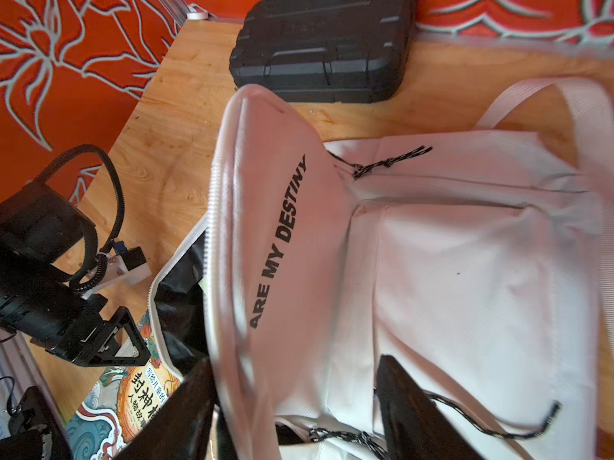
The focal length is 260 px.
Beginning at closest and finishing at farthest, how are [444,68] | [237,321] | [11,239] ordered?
[237,321] → [11,239] → [444,68]

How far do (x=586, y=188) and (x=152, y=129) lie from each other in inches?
25.07

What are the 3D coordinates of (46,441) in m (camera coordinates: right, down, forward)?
(-0.393, 0.299, 0.383)

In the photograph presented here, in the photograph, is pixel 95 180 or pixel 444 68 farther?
pixel 95 180

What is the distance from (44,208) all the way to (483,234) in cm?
44.8

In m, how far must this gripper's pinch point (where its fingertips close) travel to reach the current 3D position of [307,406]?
0.180

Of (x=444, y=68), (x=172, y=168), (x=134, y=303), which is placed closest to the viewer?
(x=444, y=68)

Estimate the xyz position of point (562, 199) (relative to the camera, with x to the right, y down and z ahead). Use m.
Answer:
(0.213, -0.024, 0.223)

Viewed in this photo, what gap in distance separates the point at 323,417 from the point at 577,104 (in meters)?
0.387

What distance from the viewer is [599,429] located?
0.628ft

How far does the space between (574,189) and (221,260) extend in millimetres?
292

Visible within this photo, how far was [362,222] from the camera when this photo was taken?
0.900 feet

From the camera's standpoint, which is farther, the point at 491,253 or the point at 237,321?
the point at 491,253

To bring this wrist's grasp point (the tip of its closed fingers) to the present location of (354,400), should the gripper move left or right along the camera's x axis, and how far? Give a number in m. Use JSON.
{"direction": "right", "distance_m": 0.047}

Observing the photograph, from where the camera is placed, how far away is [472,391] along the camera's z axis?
8.62 inches

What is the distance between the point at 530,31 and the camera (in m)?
0.314

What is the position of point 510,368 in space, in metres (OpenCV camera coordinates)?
(0.158, 0.101, 0.210)

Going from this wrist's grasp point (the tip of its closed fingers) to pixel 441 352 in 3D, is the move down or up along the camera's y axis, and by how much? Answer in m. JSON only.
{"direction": "down", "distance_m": 0.052}

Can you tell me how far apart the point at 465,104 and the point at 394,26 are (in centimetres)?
11.9

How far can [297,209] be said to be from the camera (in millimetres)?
169

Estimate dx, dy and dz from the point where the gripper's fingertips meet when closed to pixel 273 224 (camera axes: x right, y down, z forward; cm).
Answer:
(-1.4, -5.1, 4.3)

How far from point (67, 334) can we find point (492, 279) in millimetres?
429

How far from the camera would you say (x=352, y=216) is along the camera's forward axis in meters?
0.284

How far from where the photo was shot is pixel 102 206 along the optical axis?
0.501 metres

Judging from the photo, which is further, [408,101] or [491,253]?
[408,101]

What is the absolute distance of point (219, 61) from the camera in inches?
19.29

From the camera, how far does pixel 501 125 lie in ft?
0.956
